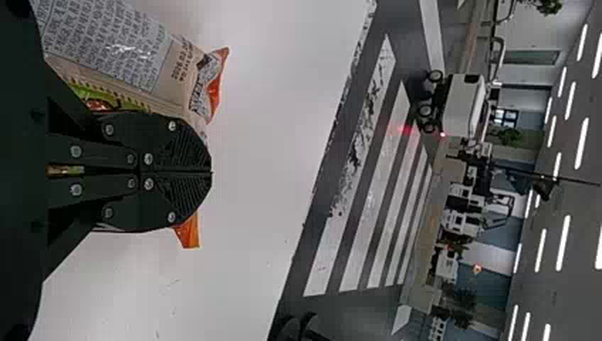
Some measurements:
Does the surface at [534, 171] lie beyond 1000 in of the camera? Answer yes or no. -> No
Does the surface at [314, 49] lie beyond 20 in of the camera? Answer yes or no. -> No
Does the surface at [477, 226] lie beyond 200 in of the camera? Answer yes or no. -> Yes
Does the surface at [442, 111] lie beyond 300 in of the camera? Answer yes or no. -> No
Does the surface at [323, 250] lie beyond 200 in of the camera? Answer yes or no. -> No
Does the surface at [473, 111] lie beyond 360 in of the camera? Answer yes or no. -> No
